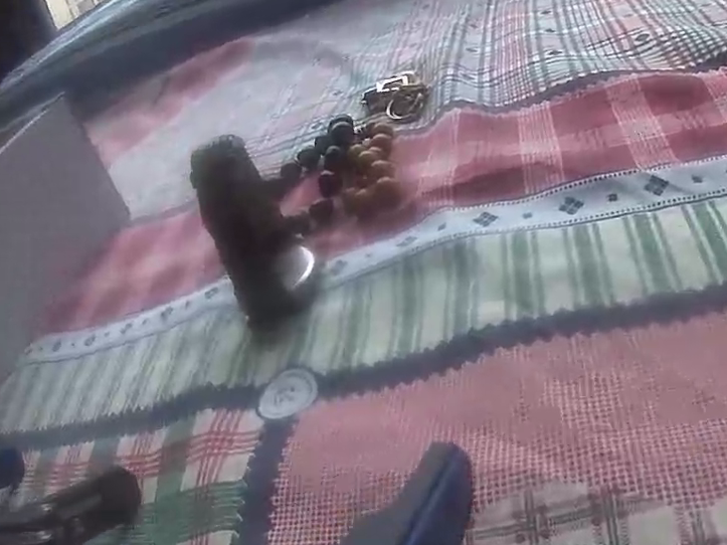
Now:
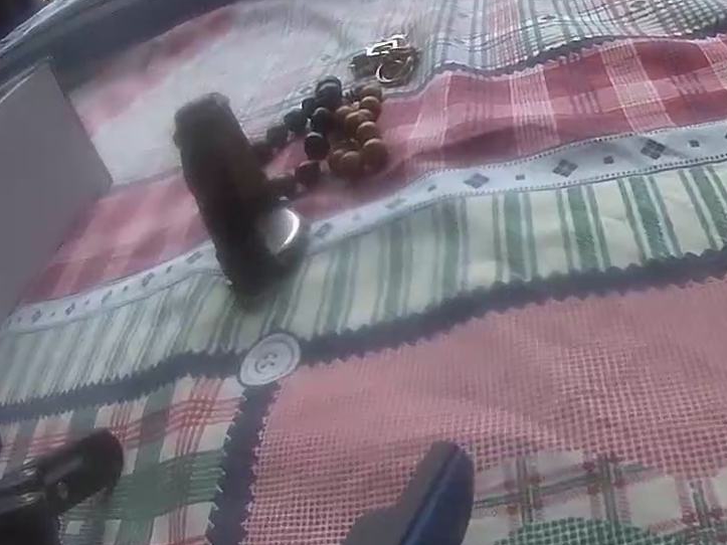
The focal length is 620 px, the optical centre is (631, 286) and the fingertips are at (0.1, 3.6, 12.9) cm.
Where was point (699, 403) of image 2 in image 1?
[699, 436]
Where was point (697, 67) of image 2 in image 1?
[700, 102]
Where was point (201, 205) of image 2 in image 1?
[217, 242]
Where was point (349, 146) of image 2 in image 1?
[361, 184]
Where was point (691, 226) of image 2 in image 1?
[693, 262]
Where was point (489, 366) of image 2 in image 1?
[498, 401]
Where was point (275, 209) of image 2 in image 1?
[290, 247]
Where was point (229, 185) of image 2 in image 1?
[245, 225]
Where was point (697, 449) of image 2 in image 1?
[696, 481]
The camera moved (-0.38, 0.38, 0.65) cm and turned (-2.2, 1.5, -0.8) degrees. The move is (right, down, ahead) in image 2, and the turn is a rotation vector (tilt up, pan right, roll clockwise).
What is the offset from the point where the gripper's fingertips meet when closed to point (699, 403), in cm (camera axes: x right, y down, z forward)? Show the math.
Same point in image 1: (699, 436)
Lens distortion: small
Corrected for the turn = (699, 436) rotated by (2.2, -1.5, 0.8) degrees = (680, 411)
Shift in x = 680 − 699 = -19 px
Pixels from centre = 680 − 631 = 49 px
Depth = (focal length × move right − pixels from centre × move ahead) / shift = (620 × (-0.38) − 49 × 0.65) / (-19) = (-235.6 − 31.85) / (-19) = -267.45 / (-19) = 14.1 cm
Right of the camera = (x − centre x) × depth / focal length = (699 − 631) × 14.1 / 620 = 1.5 cm
Down from the camera = (y − centre y) × depth / focal length = (403 − 286) × 14.1 / 620 = 2.7 cm
From the fingertips = (right, down, depth) − fingertips = (1.5, 2.7, 14.1) − (0.1, 3.6, 12.9) = (1.4, -0.9, 1.2) cm
Is that point where the fingertips would close? maybe
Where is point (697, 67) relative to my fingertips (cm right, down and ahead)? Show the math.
Same point in image 1: (700, 102)
Lens distortion: small
Corrected for the turn = (700, 102) rotated by (2.2, -1.5, 0.8) degrees = (687, 77)
Shift in x = 687 − 697 = -10 px
Pixels from centre = 687 − 631 = 56 px
Depth = (focal length × move right − pixels from centre × move ahead) / shift = (620 × (-0.38) − 56 × 0.65) / (-10) = (-235.6 − 36.4) / (-10) = -272 / (-10) = 27.2 cm
Right of the camera ≈ 3.0 cm
Down from the camera ≈ -10.1 cm
From the fingertips = (right, down, depth) − fingertips = (3.0, -10.1, 27.2) − (0.1, 3.6, 12.9) = (2.9, -13.7, 14.3) cm
Is that point where the fingertips would close? no
